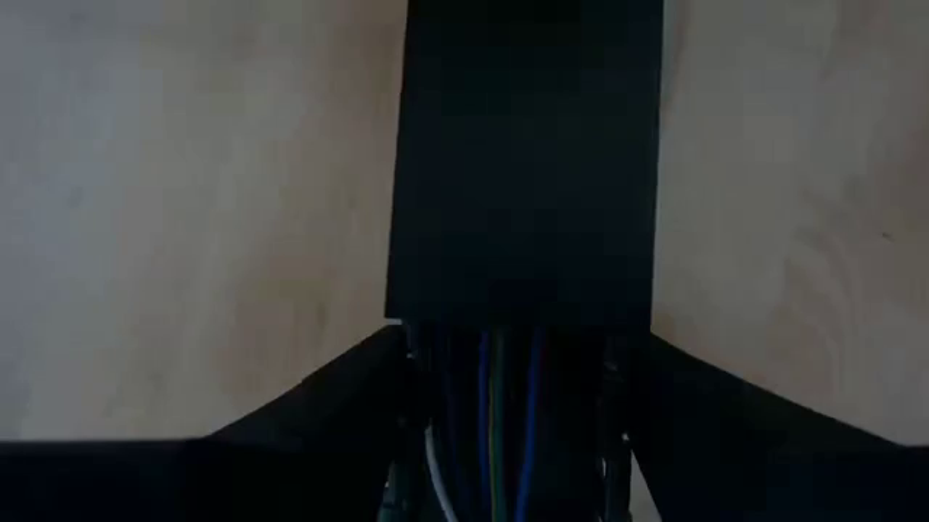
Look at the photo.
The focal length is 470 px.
(1) What is the wide black bar at column 524, row 231's position relative to the fingertips, in the tool frame?
Solution: right by 0.001 m, then up by 0.030 m, then back by 0.008 m
